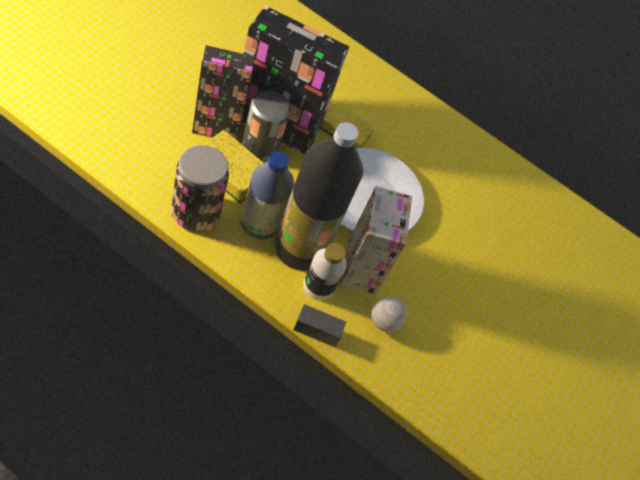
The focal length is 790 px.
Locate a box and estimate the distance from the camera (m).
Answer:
(377,240), 1.168 m

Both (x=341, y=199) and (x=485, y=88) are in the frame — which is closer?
(x=341, y=199)

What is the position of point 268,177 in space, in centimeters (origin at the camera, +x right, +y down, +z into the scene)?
(-7.8, -9.4, 119.1)

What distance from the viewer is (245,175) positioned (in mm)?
1323

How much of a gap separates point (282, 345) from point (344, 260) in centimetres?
83.9

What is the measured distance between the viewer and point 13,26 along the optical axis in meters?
1.422

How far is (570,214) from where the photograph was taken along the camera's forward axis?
1489 mm

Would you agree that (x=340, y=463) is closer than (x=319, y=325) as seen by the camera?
Yes

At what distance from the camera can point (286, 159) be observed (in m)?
1.180

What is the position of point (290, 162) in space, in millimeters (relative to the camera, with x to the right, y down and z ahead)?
(-53, -138, 1404)

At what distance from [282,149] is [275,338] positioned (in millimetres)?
731

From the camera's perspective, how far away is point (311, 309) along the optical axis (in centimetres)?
121.9

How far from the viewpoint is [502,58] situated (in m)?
2.764

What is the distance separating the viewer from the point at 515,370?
1287 millimetres

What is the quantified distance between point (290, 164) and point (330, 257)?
0.278m

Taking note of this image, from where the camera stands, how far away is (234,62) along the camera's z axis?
49.22 inches

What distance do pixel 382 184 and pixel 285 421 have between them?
2.822ft

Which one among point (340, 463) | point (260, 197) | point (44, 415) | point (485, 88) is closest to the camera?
point (340, 463)
